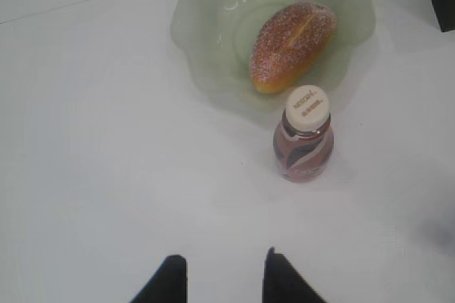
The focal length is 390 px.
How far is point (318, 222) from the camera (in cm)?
42.9
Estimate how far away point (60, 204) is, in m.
0.49
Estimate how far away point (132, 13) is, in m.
0.52
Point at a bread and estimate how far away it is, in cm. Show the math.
Pixel: (290, 42)
Edge pixels: (262, 26), (313, 64)
Span in the image = √((313 − 262)² + (64 − 26)²) = 64 px
Physical span ≈ 6.7 cm
Depth = focal length × physical span ÷ span in the image = 390 × 6.7 ÷ 64 = 40.8 cm
